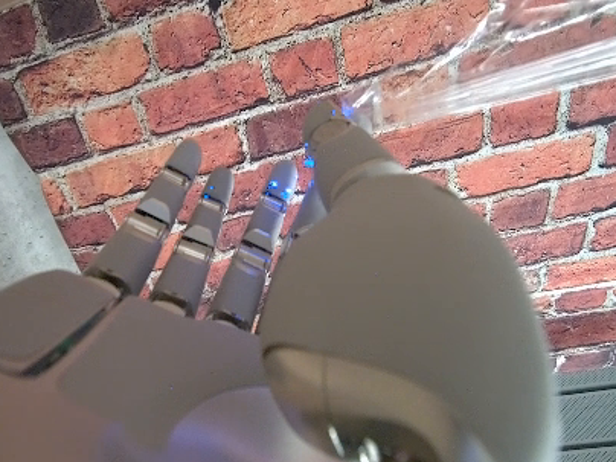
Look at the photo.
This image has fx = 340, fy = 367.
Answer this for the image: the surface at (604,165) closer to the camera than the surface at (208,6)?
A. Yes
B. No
B.
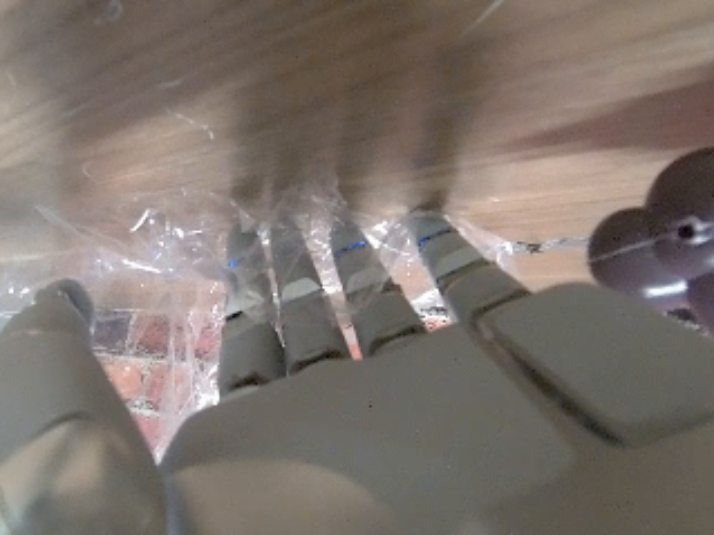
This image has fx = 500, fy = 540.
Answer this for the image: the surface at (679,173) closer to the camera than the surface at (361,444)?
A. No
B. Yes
A.
